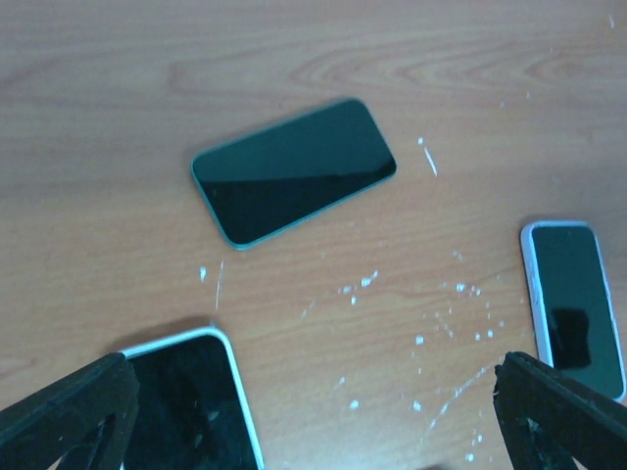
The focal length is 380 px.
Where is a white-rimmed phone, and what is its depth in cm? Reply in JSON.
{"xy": [196, 401], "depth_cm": 22.4}
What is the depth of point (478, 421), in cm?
28.5
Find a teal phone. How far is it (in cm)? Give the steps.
Location: (294, 169)
Edges: (272, 126), (316, 213)
Size in the image = sqrt((316 - 272)**2 + (213 - 126)**2) = 97 px
True size ~ 7.0 cm
Distance from the camera = focal length * true size / size in the image = 380 * 7.0 / 97 = 27.4 cm
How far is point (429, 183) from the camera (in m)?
0.314
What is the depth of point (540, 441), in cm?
7.9
